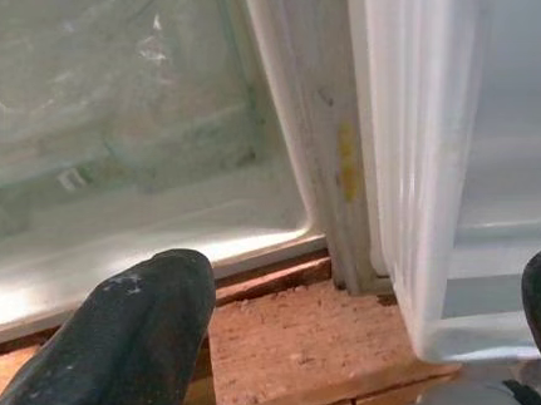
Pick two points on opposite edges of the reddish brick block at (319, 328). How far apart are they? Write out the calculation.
Physical span: about 9.8 cm
Edge pixels: (307, 285), (339, 401)
Apparent span = sqrt((339 - 307)^2 + (401 - 285)^2) = 120 px
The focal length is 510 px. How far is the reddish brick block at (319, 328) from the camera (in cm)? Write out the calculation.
Distance from the camera = focal length * physical span / apparent span = 510 * 9.8 / 120 = 41.6 cm
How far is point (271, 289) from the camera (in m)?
0.431
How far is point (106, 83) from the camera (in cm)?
35.5
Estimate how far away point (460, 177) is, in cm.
16.2
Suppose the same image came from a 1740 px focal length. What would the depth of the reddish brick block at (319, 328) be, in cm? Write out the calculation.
Distance from the camera = focal length * physical span / apparent span = 1740 * 9.8 / 120 = 142.1 cm
